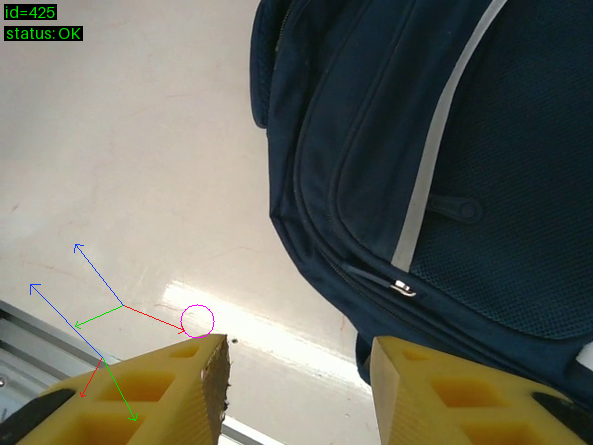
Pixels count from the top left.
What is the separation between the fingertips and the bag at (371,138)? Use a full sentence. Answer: Measured from the fingertips, the bag at (371,138) is 5.4in away.
